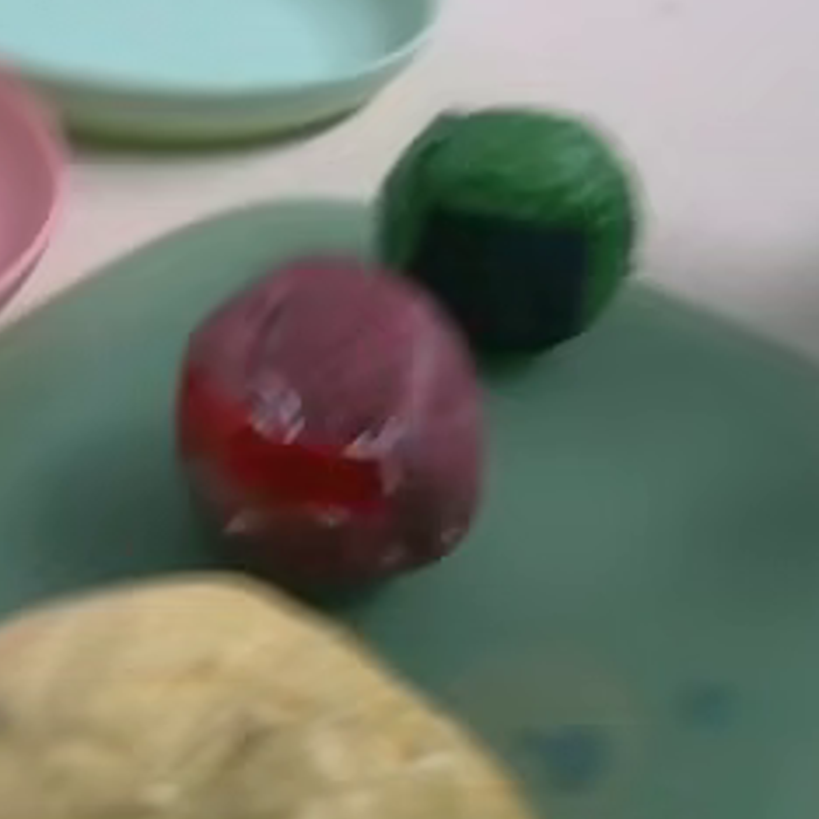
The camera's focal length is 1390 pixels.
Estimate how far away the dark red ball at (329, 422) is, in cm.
24.3
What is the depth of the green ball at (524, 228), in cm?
30.9
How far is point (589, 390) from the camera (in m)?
0.32
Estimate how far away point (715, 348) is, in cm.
34.5
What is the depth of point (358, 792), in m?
0.14
